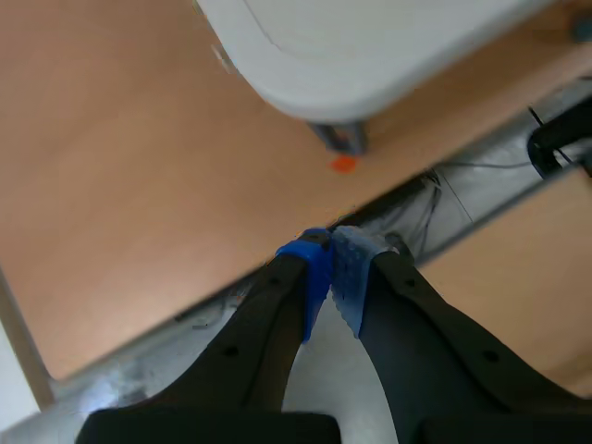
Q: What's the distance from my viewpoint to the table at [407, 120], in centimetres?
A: About 37.8cm.
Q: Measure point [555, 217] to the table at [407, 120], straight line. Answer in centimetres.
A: About 16.8cm.
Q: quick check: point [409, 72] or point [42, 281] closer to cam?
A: Point [409, 72].
